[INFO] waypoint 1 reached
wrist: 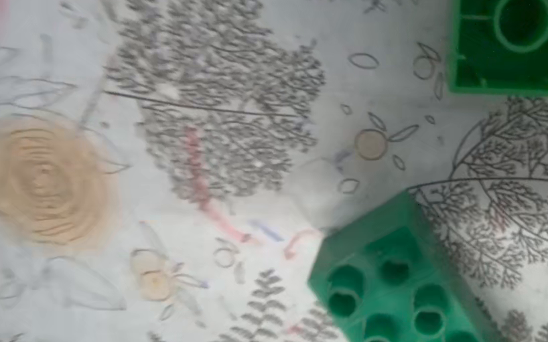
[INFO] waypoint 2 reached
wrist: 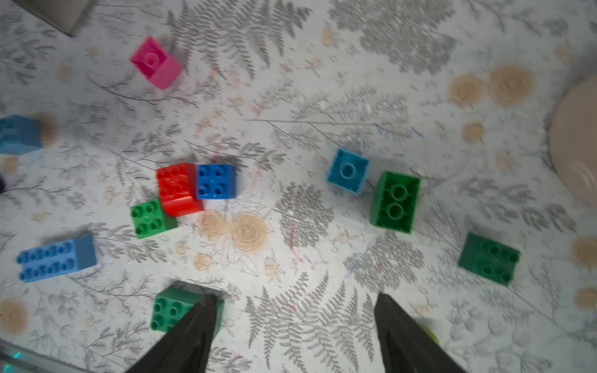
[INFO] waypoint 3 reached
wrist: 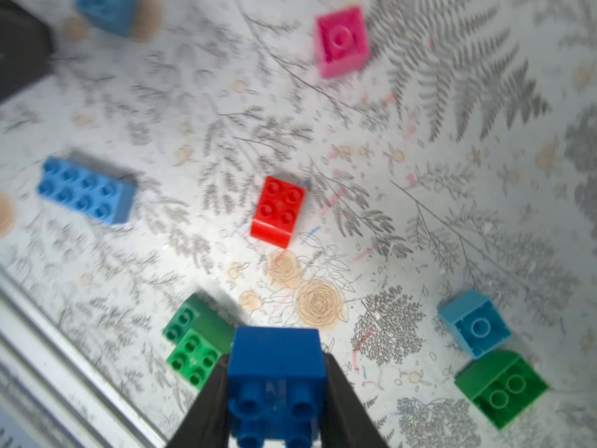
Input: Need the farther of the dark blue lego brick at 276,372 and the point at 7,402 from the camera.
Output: The point at 7,402.
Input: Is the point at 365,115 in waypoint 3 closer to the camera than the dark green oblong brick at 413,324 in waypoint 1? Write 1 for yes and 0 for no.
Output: 0
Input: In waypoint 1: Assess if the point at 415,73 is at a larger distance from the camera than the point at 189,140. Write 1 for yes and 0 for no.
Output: 0
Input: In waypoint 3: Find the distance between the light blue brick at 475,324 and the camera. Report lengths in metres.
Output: Approximately 0.196 meters.
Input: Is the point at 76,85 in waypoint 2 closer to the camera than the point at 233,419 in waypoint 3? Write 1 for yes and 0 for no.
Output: 0
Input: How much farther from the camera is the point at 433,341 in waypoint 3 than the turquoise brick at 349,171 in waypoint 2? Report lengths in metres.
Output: 0.029 meters.
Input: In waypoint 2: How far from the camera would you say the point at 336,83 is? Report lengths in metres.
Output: Approximately 0.212 meters.
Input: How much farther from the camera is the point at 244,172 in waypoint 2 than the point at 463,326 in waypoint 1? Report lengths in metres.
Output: 0.100 meters.
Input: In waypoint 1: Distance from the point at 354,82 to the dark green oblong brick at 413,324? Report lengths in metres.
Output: Approximately 0.062 meters.
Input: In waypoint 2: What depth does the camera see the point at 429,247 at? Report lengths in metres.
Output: Approximately 0.203 meters.
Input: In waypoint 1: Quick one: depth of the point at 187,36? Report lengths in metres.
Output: Approximately 0.132 meters.
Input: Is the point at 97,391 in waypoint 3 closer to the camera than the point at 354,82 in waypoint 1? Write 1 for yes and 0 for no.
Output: 0
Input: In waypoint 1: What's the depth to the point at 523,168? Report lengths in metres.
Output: Approximately 0.116 meters.
